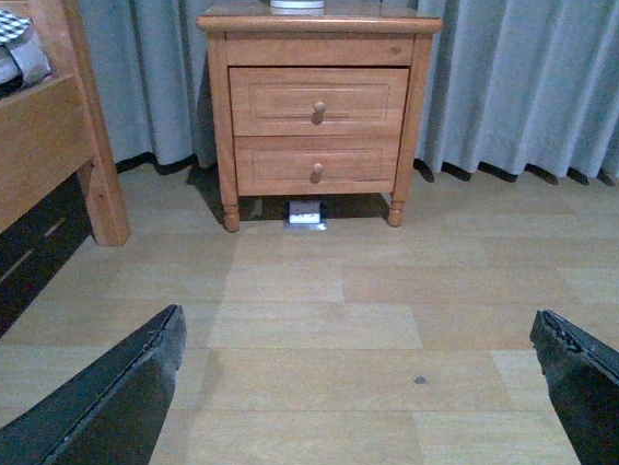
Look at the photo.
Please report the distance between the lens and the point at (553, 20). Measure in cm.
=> 106.5 cm
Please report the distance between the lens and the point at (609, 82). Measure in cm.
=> 116.4 cm
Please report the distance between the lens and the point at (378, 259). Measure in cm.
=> 101.7 cm
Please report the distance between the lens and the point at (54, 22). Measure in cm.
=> 74.4 cm
